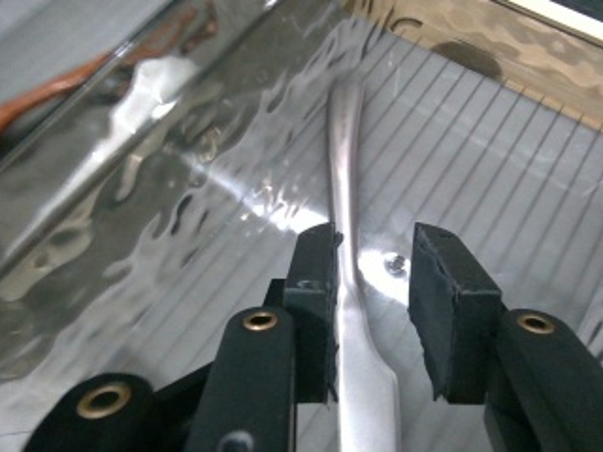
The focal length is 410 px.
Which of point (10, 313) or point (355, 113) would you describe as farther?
point (355, 113)

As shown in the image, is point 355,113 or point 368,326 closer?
point 368,326

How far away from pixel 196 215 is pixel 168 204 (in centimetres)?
2.0

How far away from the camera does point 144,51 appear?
0.441ft

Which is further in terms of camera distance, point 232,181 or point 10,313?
point 232,181

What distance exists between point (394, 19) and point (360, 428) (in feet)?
0.654

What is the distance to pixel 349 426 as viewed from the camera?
14.4 cm

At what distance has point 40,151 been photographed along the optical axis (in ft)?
0.404

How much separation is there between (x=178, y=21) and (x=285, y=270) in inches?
3.91

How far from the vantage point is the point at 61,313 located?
13.6 centimetres

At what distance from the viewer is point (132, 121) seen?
144mm

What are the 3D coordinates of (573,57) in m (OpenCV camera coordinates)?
(0.125, -0.078, 0.177)

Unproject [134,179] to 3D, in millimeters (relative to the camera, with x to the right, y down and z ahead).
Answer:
(-50, -14, 128)

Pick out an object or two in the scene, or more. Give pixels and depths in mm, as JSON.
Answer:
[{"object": "flat silver metal utensil", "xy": [349, 170], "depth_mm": 185}]

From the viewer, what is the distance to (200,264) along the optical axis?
0.588 feet

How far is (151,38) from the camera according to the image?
0.440ft

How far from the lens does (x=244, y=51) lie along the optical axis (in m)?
0.137

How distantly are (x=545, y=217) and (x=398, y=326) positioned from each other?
3.26 inches
